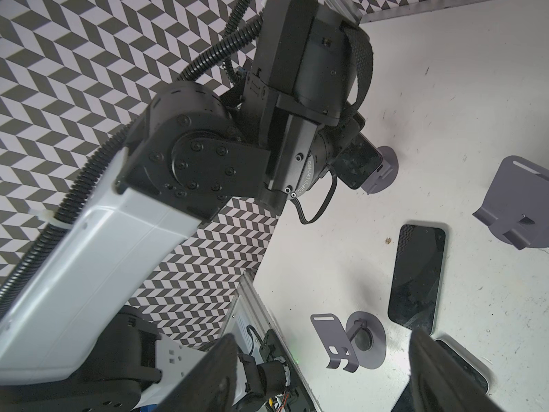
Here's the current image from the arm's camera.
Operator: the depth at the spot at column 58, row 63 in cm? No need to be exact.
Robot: 44 cm.
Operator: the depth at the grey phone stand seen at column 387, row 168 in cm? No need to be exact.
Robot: 36 cm.
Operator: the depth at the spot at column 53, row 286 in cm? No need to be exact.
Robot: 19 cm.
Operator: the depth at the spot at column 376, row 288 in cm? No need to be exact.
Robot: 37 cm.
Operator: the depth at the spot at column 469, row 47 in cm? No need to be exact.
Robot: 32 cm.
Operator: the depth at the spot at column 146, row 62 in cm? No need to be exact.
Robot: 48 cm.
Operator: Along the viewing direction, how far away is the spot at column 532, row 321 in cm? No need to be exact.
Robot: 20 cm.
